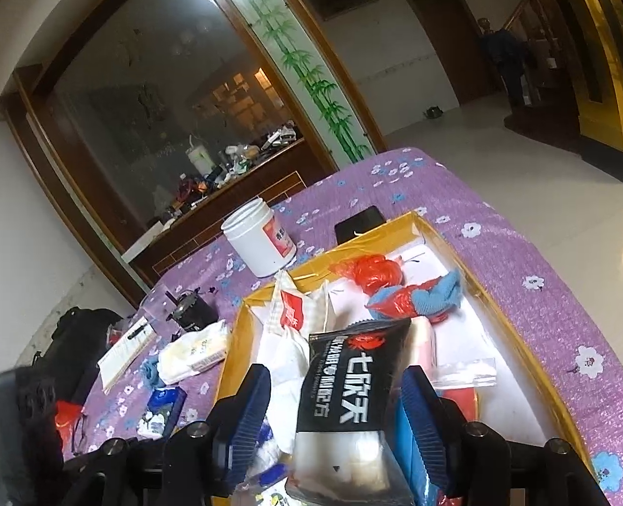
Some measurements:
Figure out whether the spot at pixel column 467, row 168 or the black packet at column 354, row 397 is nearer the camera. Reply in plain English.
Comparing the black packet at column 354, row 397 and the spot at pixel column 467, row 168, the smaller distance from the camera belongs to the black packet at column 354, row 397.
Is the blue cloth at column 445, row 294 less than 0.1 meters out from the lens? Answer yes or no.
no
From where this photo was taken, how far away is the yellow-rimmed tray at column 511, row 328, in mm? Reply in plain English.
Looking through the camera, the yellow-rimmed tray at column 511, row 328 is about 141 millimeters away.
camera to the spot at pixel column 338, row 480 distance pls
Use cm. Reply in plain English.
The spot at pixel column 338, row 480 is at a depth of 10.6 centimeters.
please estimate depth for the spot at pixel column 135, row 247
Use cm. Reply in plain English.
The spot at pixel column 135, row 247 lies at roughly 148.6 centimeters from the camera.
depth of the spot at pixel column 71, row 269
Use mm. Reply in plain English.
The distance from the camera to the spot at pixel column 71, row 269 is 1561 millimeters.
